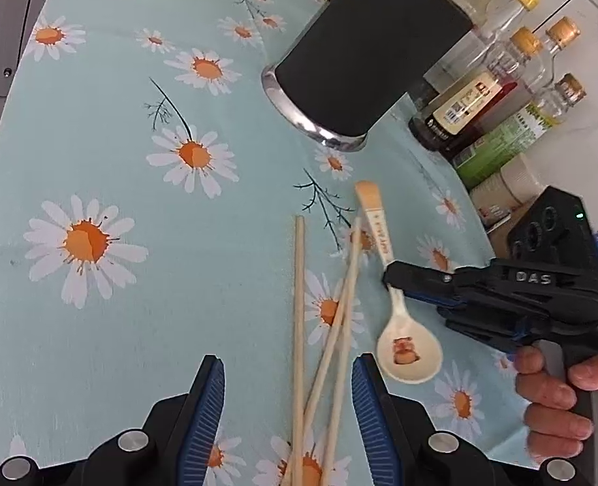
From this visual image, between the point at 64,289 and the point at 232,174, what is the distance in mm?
137

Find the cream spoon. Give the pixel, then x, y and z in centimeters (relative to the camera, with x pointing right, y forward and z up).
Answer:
(402, 332), at (6.9, 25.8, -5.9)

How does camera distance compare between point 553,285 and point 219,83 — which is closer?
point 553,285

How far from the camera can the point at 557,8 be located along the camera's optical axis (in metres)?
0.406

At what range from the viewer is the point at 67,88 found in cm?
22.0

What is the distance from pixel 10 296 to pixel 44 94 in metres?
0.139

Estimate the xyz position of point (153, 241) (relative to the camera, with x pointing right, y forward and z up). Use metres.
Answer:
(-0.077, 0.204, 0.001)

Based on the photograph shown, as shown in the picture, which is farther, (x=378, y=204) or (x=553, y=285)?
(x=378, y=204)

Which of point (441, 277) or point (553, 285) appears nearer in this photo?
point (553, 285)

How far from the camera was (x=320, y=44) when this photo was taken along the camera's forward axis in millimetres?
300

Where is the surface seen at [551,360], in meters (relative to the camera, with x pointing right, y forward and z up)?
(0.171, 0.224, -0.076)

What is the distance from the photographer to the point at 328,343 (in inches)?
9.17

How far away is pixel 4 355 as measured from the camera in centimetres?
13.1

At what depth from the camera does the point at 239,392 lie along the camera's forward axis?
186mm

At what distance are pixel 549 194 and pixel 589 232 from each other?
0.149ft

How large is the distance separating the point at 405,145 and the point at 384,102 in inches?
4.86

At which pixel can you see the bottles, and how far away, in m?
(467, 103), 0.428 m

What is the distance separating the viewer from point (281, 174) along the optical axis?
0.958 feet

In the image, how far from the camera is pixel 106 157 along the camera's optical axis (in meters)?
0.212
